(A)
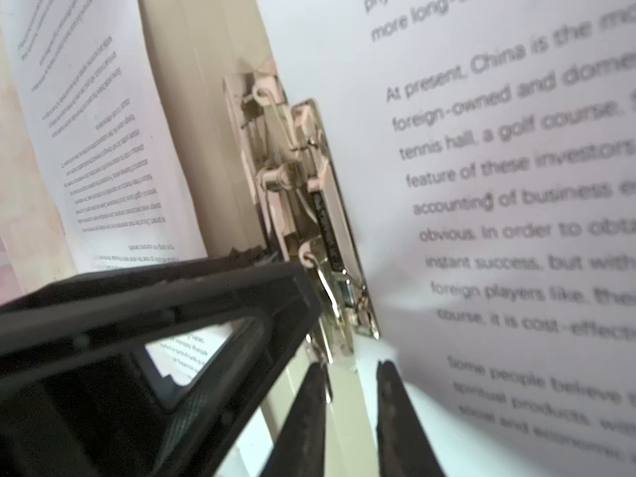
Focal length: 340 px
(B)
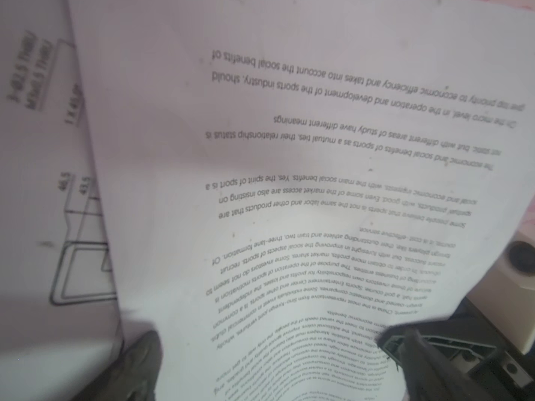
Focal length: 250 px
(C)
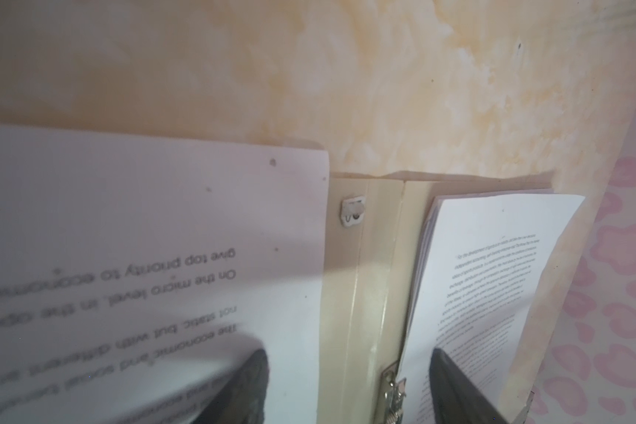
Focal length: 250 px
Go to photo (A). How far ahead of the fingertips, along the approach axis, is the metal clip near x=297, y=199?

1.2 inches or so.

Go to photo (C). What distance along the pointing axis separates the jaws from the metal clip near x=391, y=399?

0.9 inches along the approach axis.

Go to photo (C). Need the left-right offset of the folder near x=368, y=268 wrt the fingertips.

About 0.4 inches right.

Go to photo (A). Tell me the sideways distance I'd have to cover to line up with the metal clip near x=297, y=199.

It comes to 0.6 inches left.

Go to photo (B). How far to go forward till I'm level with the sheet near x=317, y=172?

The sheet near x=317, y=172 is 2.5 inches ahead.

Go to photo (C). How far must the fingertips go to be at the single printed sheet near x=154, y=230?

About 3.0 inches straight-line.

